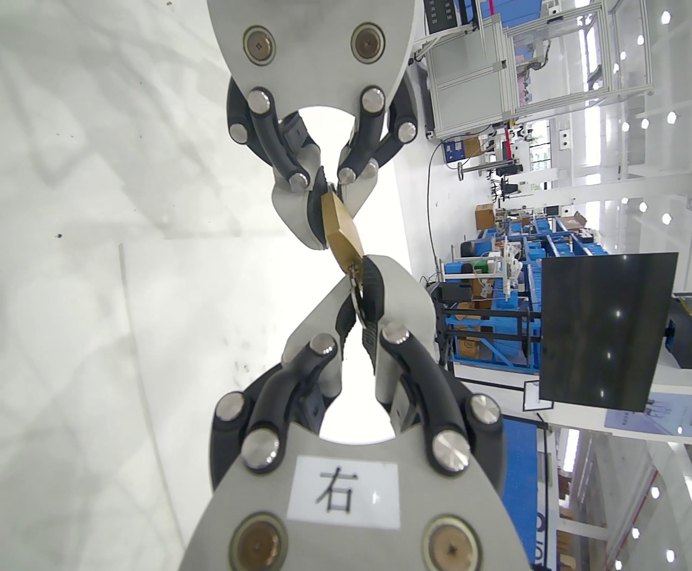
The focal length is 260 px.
the surface at (532, 59) camera depth (m): 2.4
the dark screen @ (606, 330) camera depth (m): 1.9
the surface at (569, 102) camera depth (m): 2.3
the surface at (559, 14) camera depth (m): 2.1
the surface at (446, 237) camera depth (m): 3.6
the surface at (581, 363) camera depth (m): 2.1
